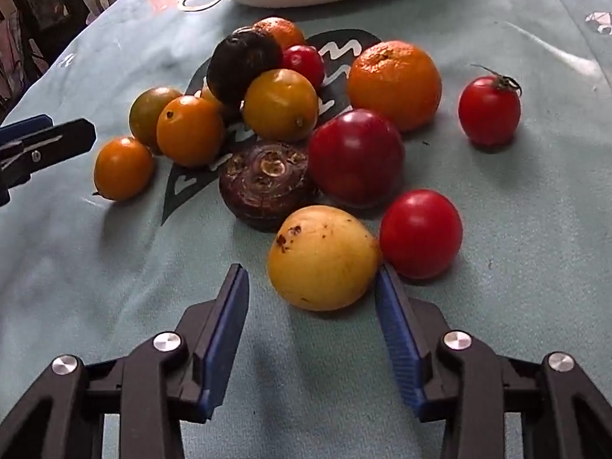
Input: After a horizontal flip of the picture, which one should I tell a viewer is the rightmost, the red tomato at pixel [420, 233] or the dark brown fruit at pixel [269, 186]?
Output: The dark brown fruit.
Input: Which way should I push the red tomato at pixel [420, 233] to get it farther from the yellow fruit at pixel [322, 257]: left or right, from the camera's view?
Output: Right.
